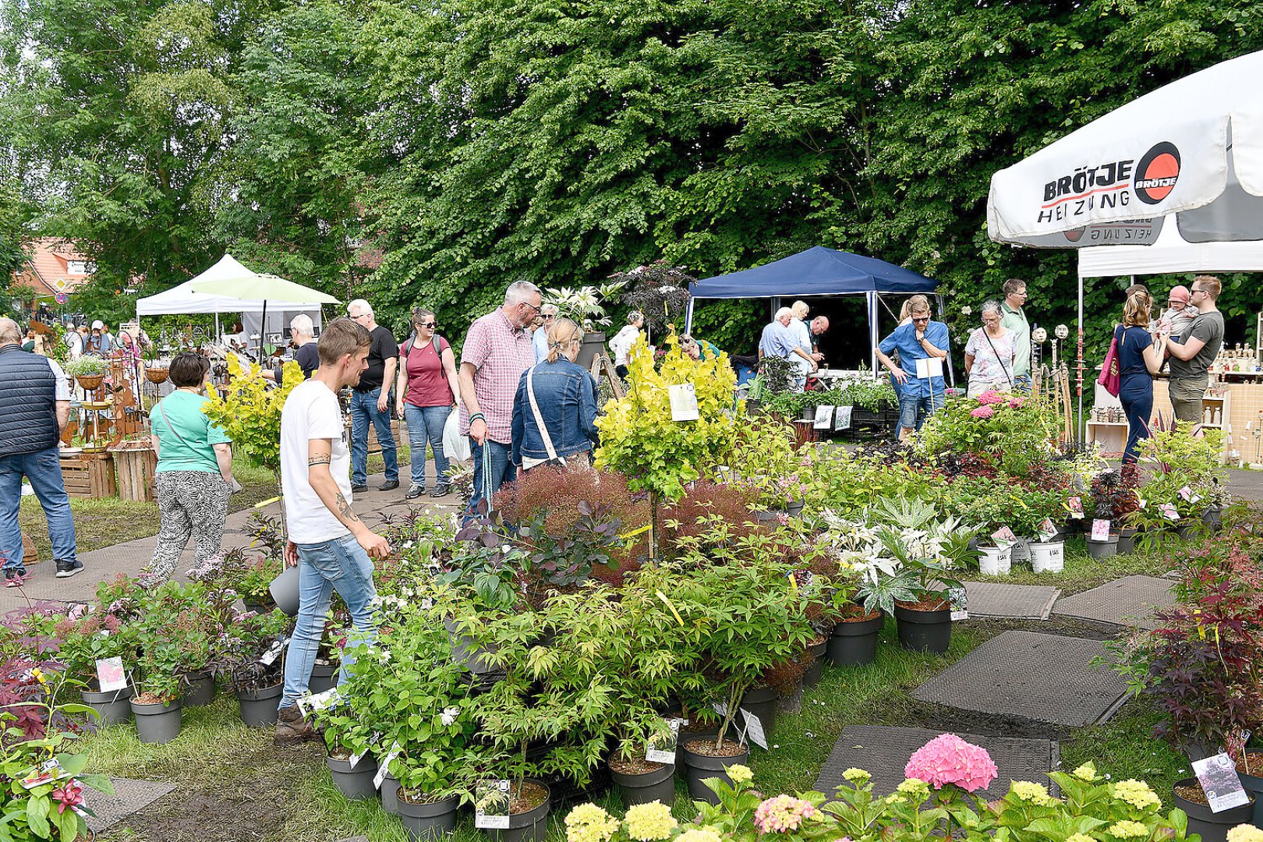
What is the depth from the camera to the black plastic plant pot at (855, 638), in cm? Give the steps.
Opposite edges: (880, 611), (832, 665)
Physical span parallel to the image plane ≈ 33.6 cm
Span in pixels = sqrt((880 - 832)^2 + (665 - 611)^2) = 72 px
Focal length ≈ 910 px
Distance from the camera = focal length * physical span / span in pixels = 910 * 33.6 / 72 = 424.7 cm
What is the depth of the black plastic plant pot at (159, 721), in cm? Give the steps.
Opposite edges: (130, 708), (181, 708)
Physical span parallel to the image plane ≈ 21.4 cm
Span in pixels = 181 - 130 = 51 px
Distance from the camera = focal length * physical span / span in pixels = 910 * 21.4 / 51 = 381.8 cm
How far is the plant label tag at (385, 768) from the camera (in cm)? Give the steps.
Opposite edges: (398, 743), (375, 786)
Physical span parallel to the image plane ≈ 16.4 cm
Span in pixels = sqrt((398 - 375)^2 + (786 - 743)^2) = 49 px
Distance from the camera = focal length * physical span / span in pixels = 910 * 16.4 / 49 = 304.6 cm
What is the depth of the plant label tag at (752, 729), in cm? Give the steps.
Opposite edges: (741, 708), (767, 750)
Physical span parallel to the image plane ≈ 17.4 cm
Span in pixels = sqrt((767 - 741)^2 + (750 - 708)^2) = 49 px
Distance from the camera = focal length * physical span / span in pixels = 910 * 17.4 / 49 = 323.1 cm
